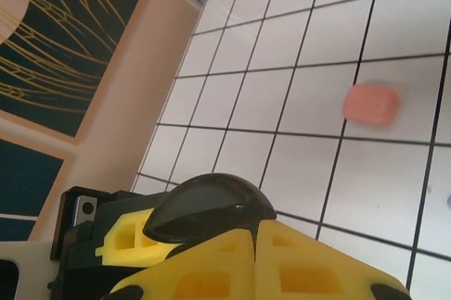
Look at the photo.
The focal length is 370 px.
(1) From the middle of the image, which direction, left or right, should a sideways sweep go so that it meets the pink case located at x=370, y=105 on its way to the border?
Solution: right
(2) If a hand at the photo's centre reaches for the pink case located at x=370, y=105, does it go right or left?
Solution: right
